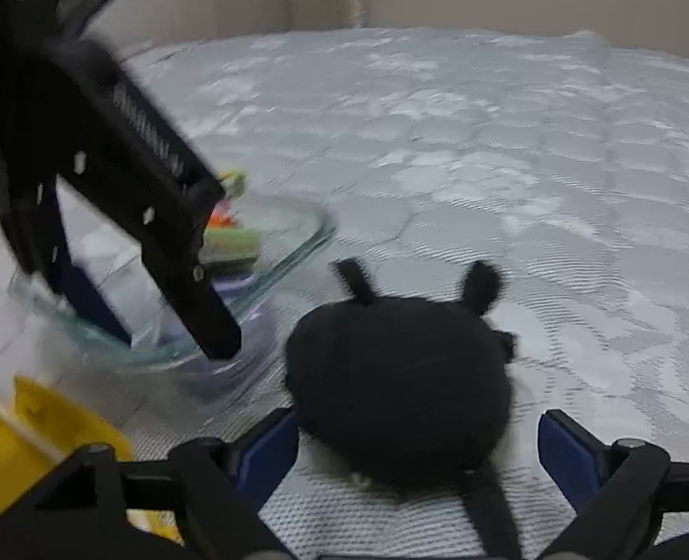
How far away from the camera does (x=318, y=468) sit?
202mm

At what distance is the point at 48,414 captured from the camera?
226mm

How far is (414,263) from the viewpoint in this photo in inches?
12.51

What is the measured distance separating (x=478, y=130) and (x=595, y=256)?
0.254 m

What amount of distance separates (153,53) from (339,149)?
4.392 ft

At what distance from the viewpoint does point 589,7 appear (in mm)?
1597

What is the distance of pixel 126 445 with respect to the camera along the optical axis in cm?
20.0

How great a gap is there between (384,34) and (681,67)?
69.7cm

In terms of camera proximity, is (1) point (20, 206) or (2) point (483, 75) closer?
(1) point (20, 206)

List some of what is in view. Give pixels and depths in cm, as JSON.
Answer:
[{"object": "black plush", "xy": [403, 378], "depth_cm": 16.6}]

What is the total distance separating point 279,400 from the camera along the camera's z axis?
0.781ft

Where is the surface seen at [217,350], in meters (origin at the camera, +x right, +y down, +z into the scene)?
(-0.049, 0.026, 0.189)

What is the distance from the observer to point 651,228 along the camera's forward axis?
1.051ft

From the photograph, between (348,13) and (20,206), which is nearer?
(20,206)

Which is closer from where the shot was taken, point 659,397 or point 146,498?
point 146,498

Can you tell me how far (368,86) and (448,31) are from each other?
21.91 inches

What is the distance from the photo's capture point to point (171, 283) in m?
0.177

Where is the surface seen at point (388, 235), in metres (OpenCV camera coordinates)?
(0.030, -0.031, 0.349)
